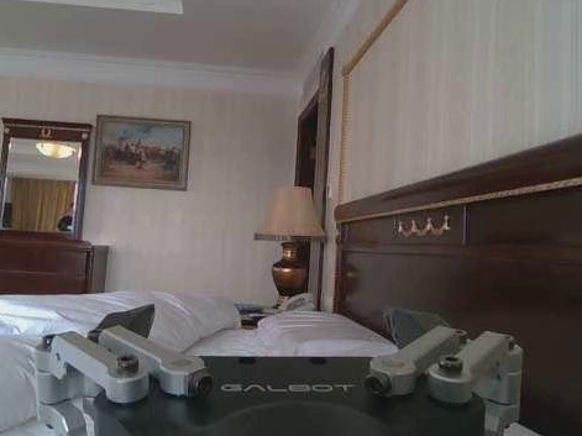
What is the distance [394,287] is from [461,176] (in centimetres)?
55.9

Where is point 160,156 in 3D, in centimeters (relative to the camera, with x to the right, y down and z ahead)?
(-110.3, -52.1, 399.7)

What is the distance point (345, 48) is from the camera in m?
2.772

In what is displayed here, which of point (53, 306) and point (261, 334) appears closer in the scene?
point (53, 306)

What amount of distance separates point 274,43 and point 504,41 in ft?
8.692

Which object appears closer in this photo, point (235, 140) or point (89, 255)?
point (89, 255)

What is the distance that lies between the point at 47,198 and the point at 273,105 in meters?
2.048

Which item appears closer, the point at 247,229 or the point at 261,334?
the point at 261,334

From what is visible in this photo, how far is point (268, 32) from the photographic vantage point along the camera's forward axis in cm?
343.3

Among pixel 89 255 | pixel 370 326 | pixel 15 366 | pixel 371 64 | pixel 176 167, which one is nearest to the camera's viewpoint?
pixel 15 366

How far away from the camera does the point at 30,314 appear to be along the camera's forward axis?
1.145m

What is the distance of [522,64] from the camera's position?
1139 millimetres

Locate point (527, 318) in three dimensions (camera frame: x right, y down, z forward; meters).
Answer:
(0.472, 0.201, 1.020)

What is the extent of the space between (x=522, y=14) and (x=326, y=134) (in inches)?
75.95

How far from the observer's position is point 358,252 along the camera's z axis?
6.977 ft

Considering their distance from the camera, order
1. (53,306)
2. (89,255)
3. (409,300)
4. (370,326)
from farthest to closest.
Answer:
(89,255)
(370,326)
(409,300)
(53,306)

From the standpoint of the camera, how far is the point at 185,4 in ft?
9.962

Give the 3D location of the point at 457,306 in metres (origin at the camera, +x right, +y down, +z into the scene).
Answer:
(0.424, 0.227, 1.286)

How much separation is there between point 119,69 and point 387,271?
3197 millimetres

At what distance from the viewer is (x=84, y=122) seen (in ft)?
12.841

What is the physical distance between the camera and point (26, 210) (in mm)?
3772

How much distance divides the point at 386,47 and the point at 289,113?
2166 millimetres

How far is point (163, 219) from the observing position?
3.981m
